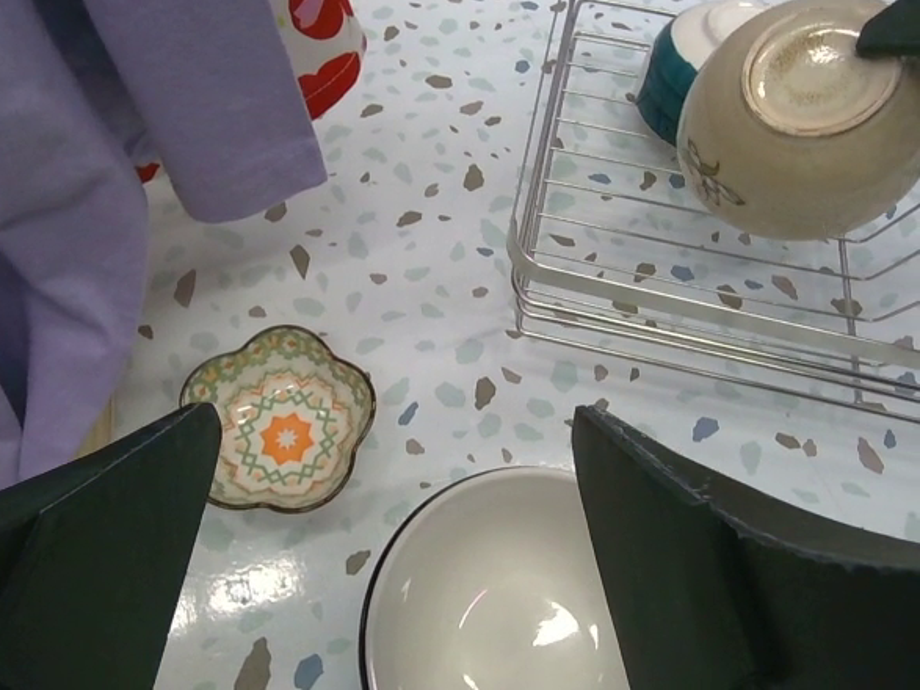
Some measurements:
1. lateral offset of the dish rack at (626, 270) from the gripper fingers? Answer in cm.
right 14.0
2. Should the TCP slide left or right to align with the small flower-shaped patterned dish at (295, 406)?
left
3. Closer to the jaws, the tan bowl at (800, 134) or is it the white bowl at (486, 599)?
white bowl
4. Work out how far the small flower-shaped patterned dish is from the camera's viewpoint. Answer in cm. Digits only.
34.4
